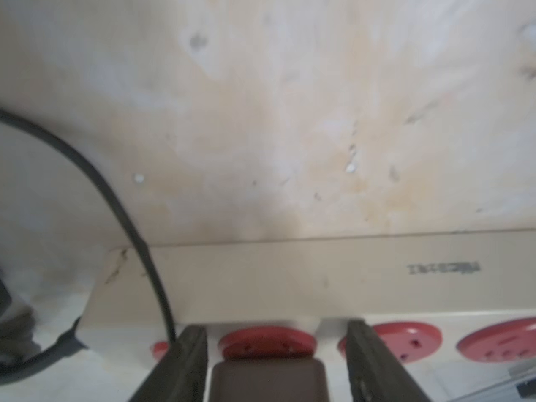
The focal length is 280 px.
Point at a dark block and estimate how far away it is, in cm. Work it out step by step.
Pixel: (266, 383)
Edge pixels: (210, 382), (327, 382)
Span in pixels = 327 - 210 = 117 px
Actual span ≈ 3.9 cm
Depth = focal length * actual span / span in pixels = 280 * 3.9 / 117 = 9.3 cm
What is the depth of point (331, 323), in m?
0.093
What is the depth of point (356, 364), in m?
0.090
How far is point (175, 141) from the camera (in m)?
0.077
